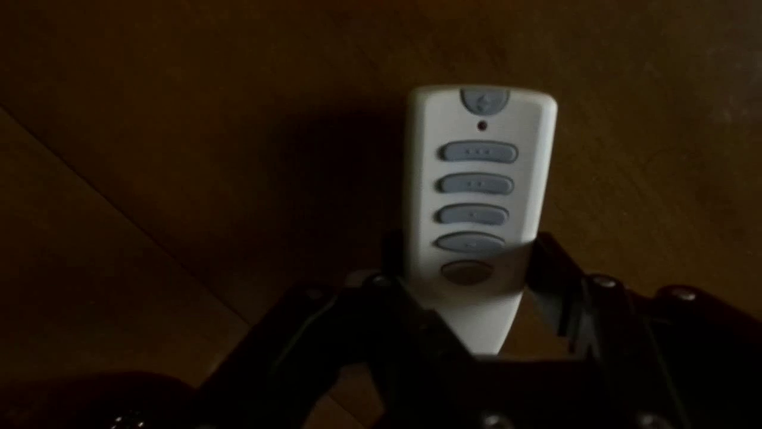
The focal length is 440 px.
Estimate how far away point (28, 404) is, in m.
0.254
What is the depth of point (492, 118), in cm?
13.4
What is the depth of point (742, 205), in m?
0.190
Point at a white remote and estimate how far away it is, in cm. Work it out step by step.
Position in the image: (479, 200)
Edges: (403, 210), (538, 227)
Span in pixels = √((538 − 403)² + (227 − 210)²) = 136 px
Real span ≈ 4.7 cm
Distance from the camera = focal length × real span / span in pixels = 440 × 4.7 / 136 = 15.2 cm
